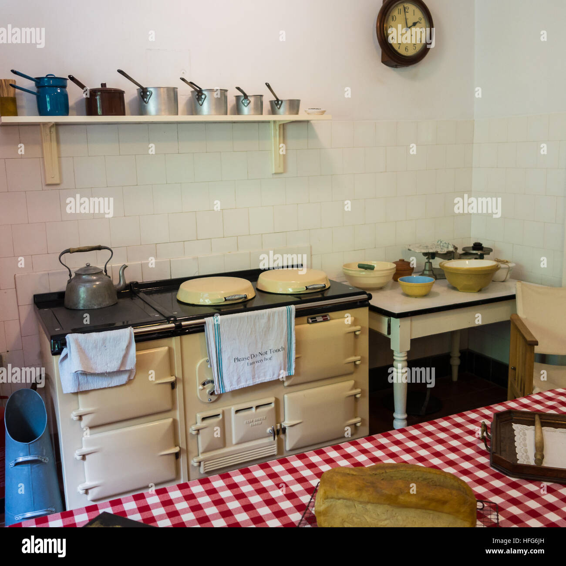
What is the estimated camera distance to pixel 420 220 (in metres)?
3.89

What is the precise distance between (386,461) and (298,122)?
7.71 ft

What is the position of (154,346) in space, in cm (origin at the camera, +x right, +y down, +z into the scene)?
(-54, 26, 251)

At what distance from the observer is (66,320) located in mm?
2564

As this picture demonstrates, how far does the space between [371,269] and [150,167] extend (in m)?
1.30

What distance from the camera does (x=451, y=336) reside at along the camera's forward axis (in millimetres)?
4121

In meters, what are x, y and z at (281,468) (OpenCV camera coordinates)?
(0.00, 0.44, 1.44)

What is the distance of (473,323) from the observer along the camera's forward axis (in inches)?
129

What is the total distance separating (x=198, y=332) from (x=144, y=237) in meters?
0.76

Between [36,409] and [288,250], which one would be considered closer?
[36,409]

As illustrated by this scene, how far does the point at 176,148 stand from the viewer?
3094 millimetres

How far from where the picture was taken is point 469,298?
3238 mm

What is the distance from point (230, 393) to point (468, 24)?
2.82 m

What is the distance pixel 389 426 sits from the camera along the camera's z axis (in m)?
3.47

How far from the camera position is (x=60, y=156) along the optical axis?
284 centimetres

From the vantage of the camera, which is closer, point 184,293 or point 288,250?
point 184,293

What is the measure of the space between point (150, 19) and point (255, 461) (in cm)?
218

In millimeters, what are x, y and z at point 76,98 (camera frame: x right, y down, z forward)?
(-974, -869, 2842)

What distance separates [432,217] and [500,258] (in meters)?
0.51

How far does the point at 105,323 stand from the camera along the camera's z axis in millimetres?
2484
